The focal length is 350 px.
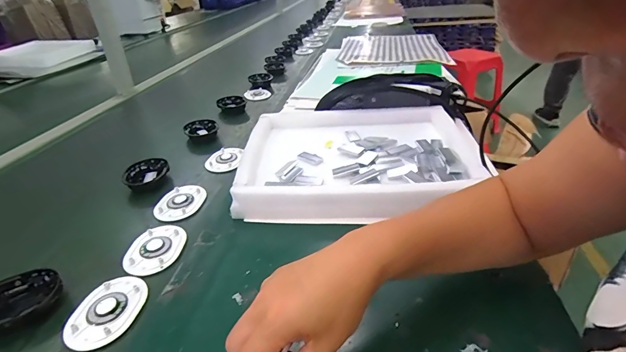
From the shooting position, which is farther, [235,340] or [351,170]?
[351,170]

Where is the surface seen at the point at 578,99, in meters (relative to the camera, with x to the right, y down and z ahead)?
(1.578, -0.459, 2.123)

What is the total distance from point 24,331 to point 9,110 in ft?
3.303

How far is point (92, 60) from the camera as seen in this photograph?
1.395m

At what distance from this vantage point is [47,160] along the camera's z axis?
732 millimetres

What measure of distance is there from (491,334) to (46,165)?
854 millimetres

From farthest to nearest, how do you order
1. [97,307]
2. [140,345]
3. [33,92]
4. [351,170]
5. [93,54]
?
[93,54] → [33,92] → [351,170] → [97,307] → [140,345]

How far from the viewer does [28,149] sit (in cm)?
70.7

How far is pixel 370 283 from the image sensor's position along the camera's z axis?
0.266 meters

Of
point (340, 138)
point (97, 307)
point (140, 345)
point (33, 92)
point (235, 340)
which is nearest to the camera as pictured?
point (235, 340)

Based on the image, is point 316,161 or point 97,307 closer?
point 97,307

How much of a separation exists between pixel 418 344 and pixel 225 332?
18.3 centimetres

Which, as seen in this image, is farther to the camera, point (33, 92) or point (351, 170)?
point (33, 92)

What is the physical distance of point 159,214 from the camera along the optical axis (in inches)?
20.15

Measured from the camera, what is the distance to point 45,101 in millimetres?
1072

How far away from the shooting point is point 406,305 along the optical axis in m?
0.355

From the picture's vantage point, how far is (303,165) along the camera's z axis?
56.9cm

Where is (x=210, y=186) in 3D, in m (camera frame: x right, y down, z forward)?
(-0.171, 0.017, 0.572)

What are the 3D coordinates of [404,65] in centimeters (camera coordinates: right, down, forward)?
(27.5, -33.2, 104.9)

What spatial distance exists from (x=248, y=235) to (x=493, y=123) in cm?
204.0

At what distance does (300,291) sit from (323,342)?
0.039 metres

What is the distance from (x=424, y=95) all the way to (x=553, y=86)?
200.4 centimetres

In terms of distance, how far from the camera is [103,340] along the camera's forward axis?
0.341 meters
